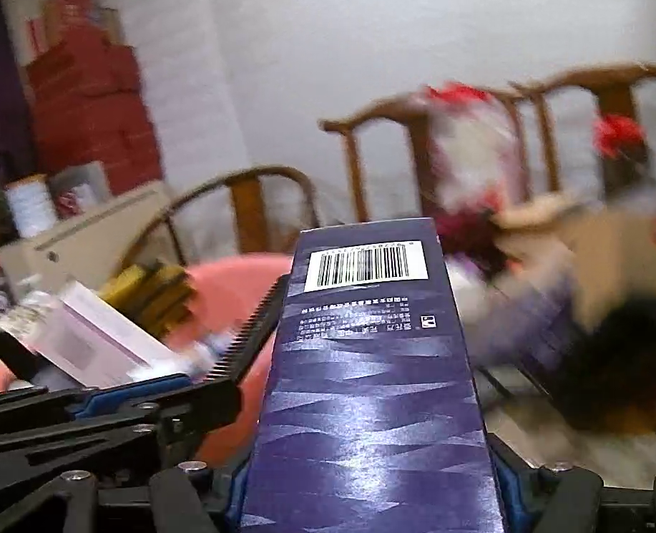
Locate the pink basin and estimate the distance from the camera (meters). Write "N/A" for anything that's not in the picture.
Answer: (219, 295), 0.59 m
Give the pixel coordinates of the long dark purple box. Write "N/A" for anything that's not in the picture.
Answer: (373, 416)
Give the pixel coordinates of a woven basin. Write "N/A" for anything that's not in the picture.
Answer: N/A
